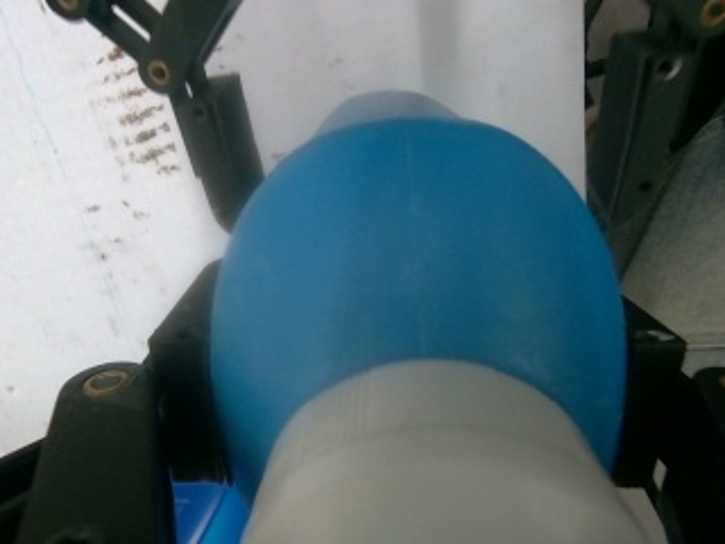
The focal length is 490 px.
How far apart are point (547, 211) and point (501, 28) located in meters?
0.21

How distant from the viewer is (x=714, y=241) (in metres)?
0.38

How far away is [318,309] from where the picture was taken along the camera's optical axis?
0.230ft

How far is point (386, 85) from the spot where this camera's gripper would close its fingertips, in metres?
0.18

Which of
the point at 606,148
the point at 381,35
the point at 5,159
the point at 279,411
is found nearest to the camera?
the point at 279,411

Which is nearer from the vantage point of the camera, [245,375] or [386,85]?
[245,375]

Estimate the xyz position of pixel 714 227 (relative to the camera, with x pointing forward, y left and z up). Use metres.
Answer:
(0.379, -0.267, 0.033)

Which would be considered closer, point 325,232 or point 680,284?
point 325,232

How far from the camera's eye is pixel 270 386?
0.07 metres

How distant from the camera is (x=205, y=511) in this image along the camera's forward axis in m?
0.29

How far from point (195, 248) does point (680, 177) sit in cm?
38.3

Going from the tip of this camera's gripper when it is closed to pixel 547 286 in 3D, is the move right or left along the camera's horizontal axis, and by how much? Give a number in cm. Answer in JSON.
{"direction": "right", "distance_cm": 2.1}

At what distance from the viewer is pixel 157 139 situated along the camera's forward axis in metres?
0.28

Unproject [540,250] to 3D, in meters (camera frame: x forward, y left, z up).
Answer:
(0.072, -0.026, 0.003)

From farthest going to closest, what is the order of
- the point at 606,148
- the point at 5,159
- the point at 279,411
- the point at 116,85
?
the point at 5,159 → the point at 116,85 → the point at 606,148 → the point at 279,411

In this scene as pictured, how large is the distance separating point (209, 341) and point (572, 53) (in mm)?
241

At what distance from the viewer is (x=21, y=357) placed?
13.76 inches

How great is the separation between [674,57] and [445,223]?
0.08 m

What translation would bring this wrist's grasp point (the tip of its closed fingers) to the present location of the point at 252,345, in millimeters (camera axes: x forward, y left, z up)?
(-40, 22, -3)

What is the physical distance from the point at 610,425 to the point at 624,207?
0.08 metres

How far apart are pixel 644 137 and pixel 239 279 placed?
10.2 cm

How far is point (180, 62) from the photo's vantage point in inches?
4.42

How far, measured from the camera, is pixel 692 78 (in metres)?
0.11

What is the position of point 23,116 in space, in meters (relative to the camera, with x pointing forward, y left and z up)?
(0.283, 0.201, 0.092)

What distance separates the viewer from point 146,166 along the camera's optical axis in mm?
287

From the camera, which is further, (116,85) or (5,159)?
(5,159)

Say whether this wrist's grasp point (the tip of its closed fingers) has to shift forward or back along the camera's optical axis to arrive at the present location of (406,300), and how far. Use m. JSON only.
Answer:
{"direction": "back", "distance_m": 0.045}
